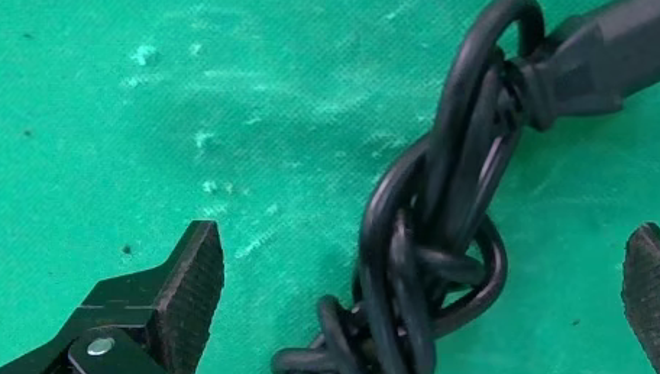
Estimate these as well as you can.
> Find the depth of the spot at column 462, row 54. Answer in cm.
~14.3 cm.
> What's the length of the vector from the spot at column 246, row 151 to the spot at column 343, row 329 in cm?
~6.0 cm.
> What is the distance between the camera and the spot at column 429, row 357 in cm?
~16.2 cm.
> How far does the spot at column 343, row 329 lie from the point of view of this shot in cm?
~17.1 cm.
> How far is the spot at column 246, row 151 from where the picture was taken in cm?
~19.1 cm.
